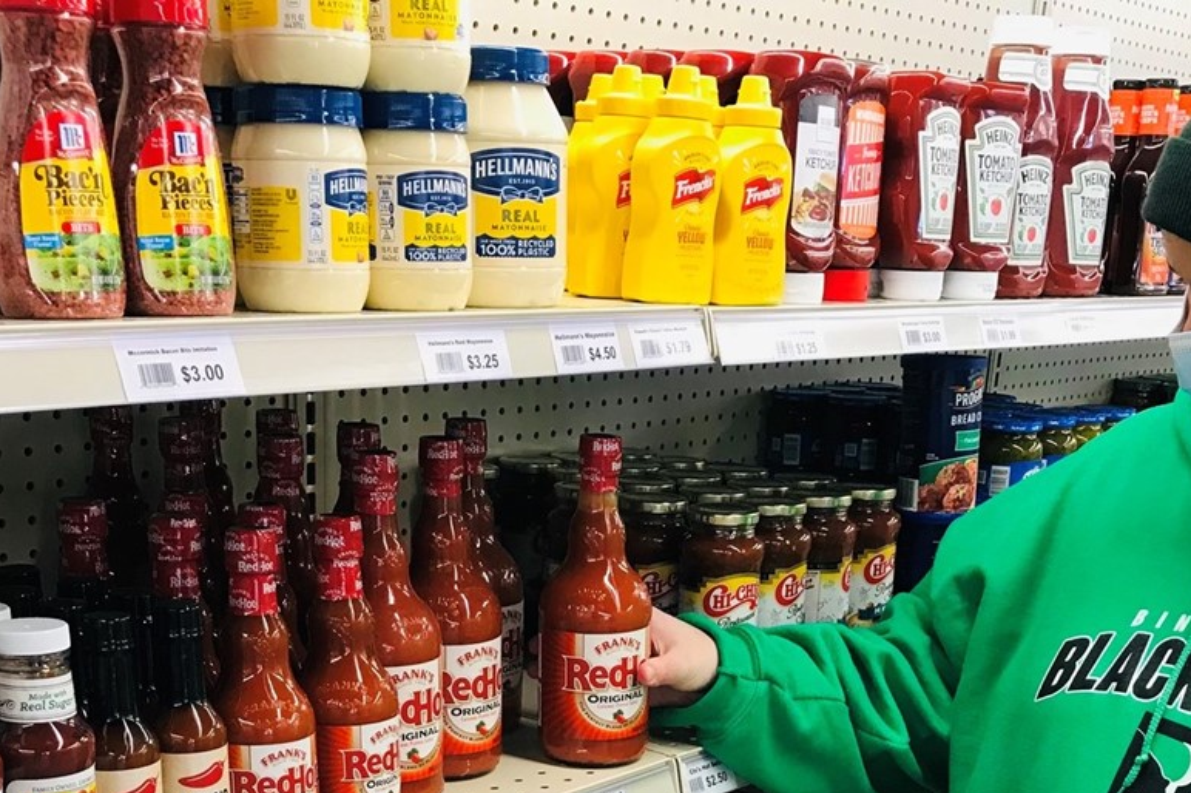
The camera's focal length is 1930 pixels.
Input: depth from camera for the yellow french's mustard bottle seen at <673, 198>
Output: 4.7 feet
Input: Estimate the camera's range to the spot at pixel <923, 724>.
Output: 5.2 feet
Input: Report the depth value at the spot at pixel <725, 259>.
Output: 4.8 feet
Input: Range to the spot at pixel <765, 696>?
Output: 4.9 feet
